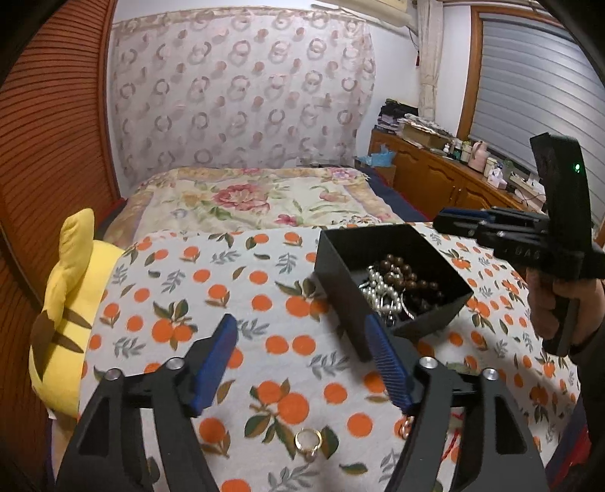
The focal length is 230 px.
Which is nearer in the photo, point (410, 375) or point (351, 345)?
point (410, 375)

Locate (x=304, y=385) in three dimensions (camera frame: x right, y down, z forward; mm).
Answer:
(2, 104, 170)

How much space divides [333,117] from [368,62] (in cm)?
69.8

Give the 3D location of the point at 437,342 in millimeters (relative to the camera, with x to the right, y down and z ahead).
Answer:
(146, 91, 208)

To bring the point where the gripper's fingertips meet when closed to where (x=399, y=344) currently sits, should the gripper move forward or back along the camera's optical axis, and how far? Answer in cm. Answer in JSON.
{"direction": "back", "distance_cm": 4.6}

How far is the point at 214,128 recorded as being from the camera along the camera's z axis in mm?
1615

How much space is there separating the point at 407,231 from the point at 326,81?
1.993 metres

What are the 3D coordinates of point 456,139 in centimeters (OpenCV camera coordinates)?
(130.4, -99.4, 145.7)

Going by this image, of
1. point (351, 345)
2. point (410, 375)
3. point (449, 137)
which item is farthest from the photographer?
point (449, 137)

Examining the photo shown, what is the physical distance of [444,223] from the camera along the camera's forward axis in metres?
0.180

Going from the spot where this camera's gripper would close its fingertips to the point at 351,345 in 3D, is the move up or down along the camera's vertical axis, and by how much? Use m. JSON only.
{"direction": "down", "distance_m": 0.047}

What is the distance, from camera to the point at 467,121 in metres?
1.370

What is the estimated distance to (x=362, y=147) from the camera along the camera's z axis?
2.119 m

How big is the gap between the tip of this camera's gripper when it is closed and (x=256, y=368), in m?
0.083

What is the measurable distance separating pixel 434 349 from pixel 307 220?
2.494 ft

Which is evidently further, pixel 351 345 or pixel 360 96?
pixel 360 96

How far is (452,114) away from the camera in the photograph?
1464mm

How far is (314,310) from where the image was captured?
9.15 inches

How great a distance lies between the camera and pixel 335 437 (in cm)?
13.6

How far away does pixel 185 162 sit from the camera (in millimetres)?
1706

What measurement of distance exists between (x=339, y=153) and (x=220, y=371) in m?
2.272

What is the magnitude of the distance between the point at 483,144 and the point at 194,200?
1.945 metres

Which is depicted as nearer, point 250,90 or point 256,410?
point 256,410

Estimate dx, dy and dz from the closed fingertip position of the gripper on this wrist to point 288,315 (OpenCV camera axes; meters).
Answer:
(-0.013, 0.022, 0.093)

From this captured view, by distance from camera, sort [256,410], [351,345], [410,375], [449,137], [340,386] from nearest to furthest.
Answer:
[410,375], [256,410], [340,386], [351,345], [449,137]

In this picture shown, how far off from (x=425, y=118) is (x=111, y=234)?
2.419 metres

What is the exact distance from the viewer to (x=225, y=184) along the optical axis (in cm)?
113.0
